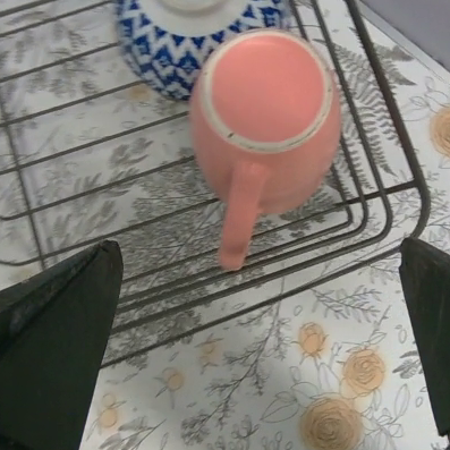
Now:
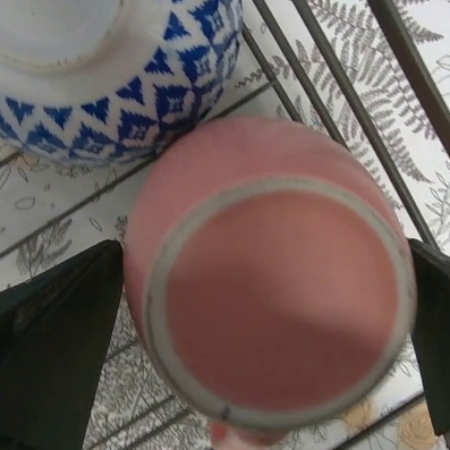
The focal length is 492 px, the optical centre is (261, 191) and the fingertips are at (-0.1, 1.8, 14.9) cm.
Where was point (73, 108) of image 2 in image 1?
[186, 37]
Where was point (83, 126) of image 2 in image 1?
[187, 50]
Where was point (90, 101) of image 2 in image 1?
[196, 36]
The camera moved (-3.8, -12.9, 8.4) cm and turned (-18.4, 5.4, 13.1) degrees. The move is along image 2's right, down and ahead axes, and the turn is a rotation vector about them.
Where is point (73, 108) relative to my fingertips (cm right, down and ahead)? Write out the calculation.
Same point in image 1: (186, 37)
Lens distortion: small
Without the rotation = (186, 37) rotated by (18.4, -5.4, -13.1) degrees = (60, -136)
Shift in y = -136 - 108 = -244 px
Pixels from centre = -136 - 191 = -327 px
Depth = (focal length * move down - pixels from centre * move ahead) / shift = (492 * (-12.9) - (-327) * 8.4) / (-244) = (-6346.8 - (-2746.8)) / (-244) = -3600 / (-244) = 14.8 cm
Right of the camera = (x - centre x) * depth / focal length = (73 - 261) * 14.8 / 492 = -5.7 cm
Down from the camera = (y - centre y) * depth / focal length = (108 - 191) * 14.8 / 492 = -2.5 cm
Offset = (right, down, depth) - fingertips = (-5.7, -2.5, 14.8) - (-0.1, 1.8, 14.9) = (-5.6, -4.3, -0.1) cm
Between the fingers? no
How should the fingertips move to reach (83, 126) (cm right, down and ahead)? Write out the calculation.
Same point in image 1: (187, 50)
Lens distortion: small
Without the rotation = (187, 50) rotated by (18.4, -5.4, -13.1) degrees = (67, -118)
Shift in y = -118 - 126 = -244 px
Pixels from centre = -118 - 191 = -309 px
Depth = (focal length * move down - pixels from centre * move ahead) / shift = (492 * (-12.9) - (-309) * 8.4) / (-244) = (-6346.8 - (-2595.6)) / (-244) = -3751.2 / (-244) = 15.4 cm
Right of the camera = (x - centre x) * depth / focal length = (83 - 261) * 15.4 / 492 = -5.6 cm
Down from the camera = (y - centre y) * depth / focal length = (126 - 191) * 15.4 / 492 = -2.0 cm
Offset = (right, down, depth) - fingertips = (-5.6, -2.0, 15.4) - (-0.1, 1.8, 14.9) = (-5.5, -3.8, 0.5) cm
Between the fingers? no
